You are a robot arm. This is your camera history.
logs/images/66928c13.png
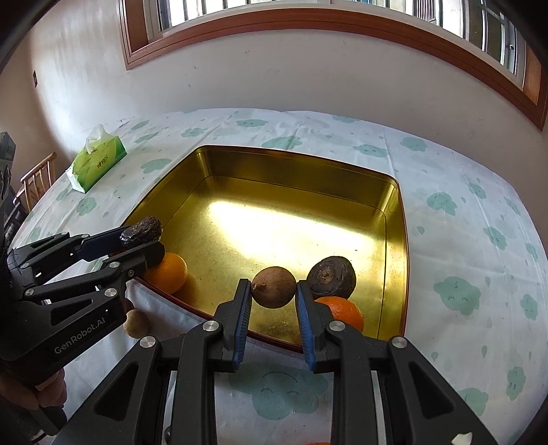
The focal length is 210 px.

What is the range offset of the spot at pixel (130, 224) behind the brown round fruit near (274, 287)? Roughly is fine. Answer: 6 cm
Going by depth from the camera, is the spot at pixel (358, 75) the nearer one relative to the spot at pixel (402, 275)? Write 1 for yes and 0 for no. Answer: 0
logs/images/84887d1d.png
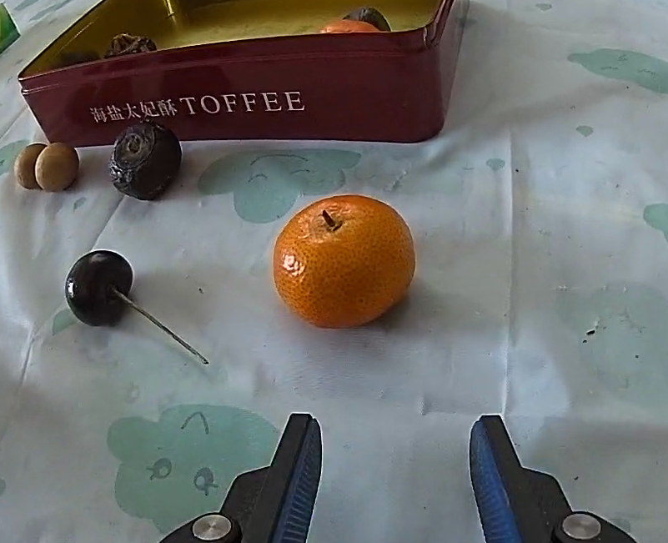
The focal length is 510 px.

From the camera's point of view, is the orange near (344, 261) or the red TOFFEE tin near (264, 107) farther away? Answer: the red TOFFEE tin
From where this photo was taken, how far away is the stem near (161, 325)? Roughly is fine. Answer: 17 cm
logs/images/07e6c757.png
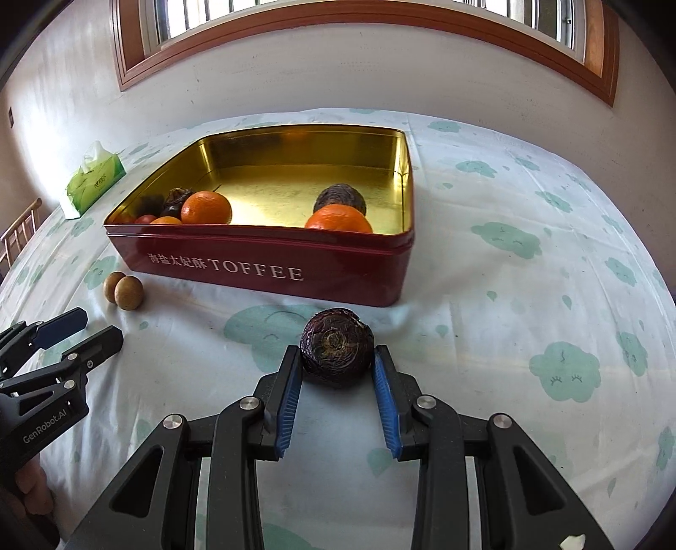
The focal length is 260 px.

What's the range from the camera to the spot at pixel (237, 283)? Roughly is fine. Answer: 16 cm
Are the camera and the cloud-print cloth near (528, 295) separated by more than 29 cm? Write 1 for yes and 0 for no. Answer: 0
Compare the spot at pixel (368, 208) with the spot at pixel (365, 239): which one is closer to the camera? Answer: the spot at pixel (365, 239)
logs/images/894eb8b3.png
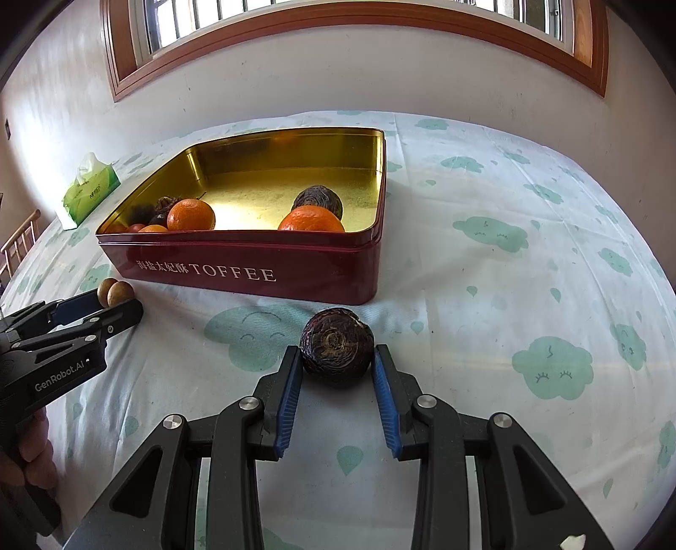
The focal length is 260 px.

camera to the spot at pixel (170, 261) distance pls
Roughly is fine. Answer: 15 cm
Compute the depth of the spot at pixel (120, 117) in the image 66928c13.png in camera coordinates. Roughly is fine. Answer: 74 cm
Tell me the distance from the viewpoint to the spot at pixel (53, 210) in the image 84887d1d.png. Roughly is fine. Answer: 23 cm
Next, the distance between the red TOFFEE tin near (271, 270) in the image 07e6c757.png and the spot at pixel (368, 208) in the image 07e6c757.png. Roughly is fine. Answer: 11 cm
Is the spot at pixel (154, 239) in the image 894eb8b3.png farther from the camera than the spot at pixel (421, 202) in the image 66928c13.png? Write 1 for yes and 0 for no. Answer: 0
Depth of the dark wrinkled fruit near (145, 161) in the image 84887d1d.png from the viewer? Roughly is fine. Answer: 21 cm
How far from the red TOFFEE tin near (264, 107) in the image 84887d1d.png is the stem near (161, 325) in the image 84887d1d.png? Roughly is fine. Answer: 11 cm
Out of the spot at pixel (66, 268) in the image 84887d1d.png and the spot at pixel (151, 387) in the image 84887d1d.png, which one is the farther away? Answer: the spot at pixel (66, 268) in the image 84887d1d.png
